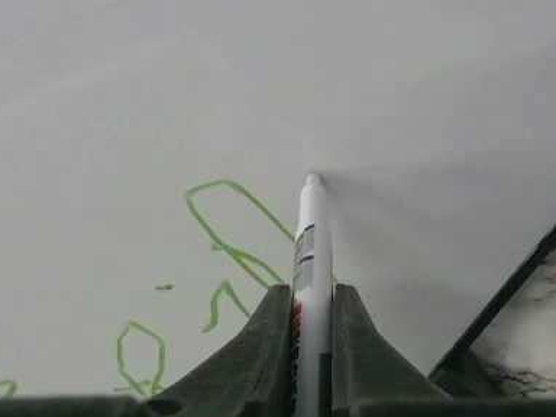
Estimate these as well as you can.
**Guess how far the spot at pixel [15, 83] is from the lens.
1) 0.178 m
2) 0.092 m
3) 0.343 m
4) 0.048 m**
1

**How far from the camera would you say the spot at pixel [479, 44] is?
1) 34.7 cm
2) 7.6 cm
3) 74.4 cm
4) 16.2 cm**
4

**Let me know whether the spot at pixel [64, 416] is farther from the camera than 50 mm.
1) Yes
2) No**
2

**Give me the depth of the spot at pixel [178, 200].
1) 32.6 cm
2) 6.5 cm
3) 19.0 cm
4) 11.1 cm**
3

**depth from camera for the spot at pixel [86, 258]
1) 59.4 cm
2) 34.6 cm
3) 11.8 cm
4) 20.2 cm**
4

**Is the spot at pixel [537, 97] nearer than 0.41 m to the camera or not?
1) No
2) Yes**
2

